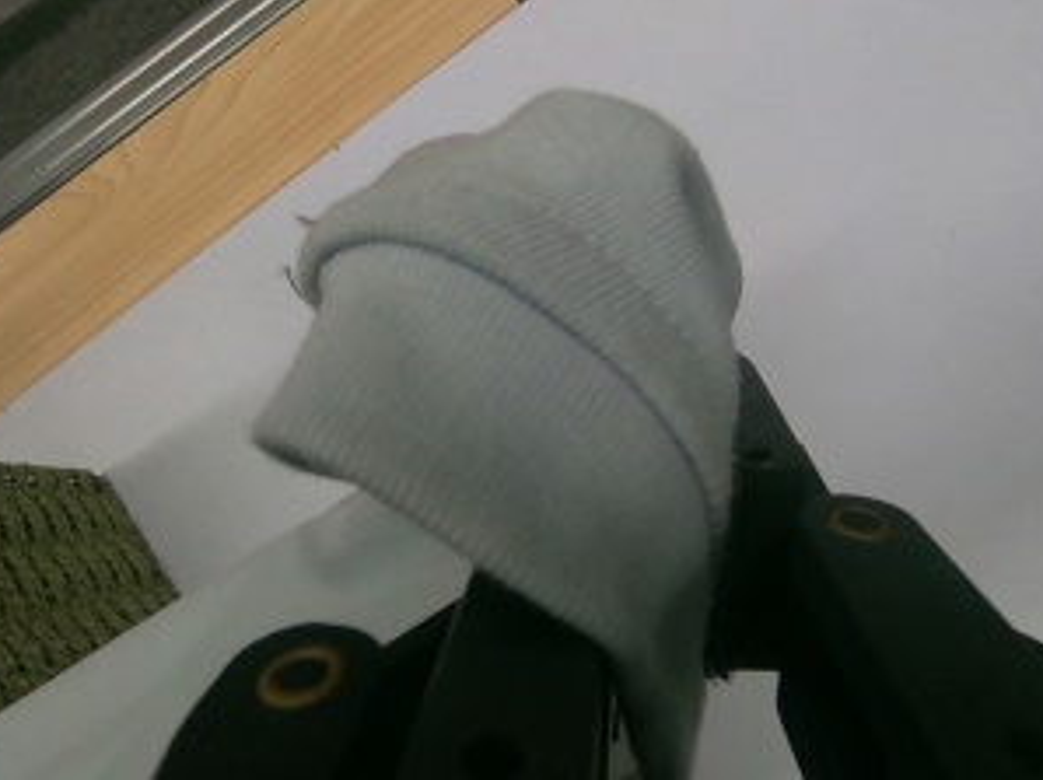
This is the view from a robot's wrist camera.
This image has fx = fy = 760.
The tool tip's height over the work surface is 21.1 centimetres.
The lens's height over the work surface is 32.4 centimetres.
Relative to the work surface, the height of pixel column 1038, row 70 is 0.0 centimetres.
